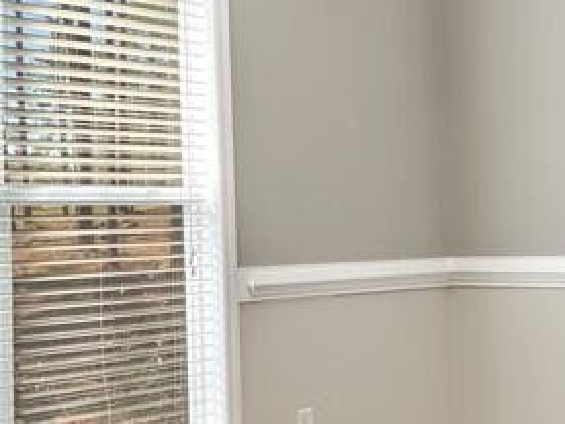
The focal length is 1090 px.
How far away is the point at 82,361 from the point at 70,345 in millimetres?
68

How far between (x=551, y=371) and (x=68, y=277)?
1910 millimetres

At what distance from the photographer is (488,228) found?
428 cm

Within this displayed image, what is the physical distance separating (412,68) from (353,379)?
1245 mm

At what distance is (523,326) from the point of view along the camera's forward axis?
4.17m

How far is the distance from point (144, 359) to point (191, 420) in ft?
0.91

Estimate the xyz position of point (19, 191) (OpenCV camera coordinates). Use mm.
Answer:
(-742, -58, 3027)

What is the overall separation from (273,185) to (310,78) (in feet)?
1.40

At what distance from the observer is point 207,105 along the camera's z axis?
3531 mm

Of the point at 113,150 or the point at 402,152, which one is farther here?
the point at 402,152

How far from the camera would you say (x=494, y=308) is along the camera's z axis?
426 centimetres

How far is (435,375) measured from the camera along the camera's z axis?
4.32 meters

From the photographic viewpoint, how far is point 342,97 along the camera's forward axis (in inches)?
157

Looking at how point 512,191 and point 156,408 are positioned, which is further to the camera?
point 512,191

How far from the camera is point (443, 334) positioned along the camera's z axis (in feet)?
14.3

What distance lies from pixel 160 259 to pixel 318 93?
90 cm

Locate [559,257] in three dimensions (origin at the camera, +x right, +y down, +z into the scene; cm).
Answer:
(102, 17, 406)

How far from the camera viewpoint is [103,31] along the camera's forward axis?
3276 millimetres

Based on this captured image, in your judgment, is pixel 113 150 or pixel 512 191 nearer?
pixel 113 150

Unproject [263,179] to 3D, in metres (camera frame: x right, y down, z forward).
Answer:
(-0.07, -0.11, 3.67)

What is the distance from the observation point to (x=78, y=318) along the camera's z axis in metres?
3.17
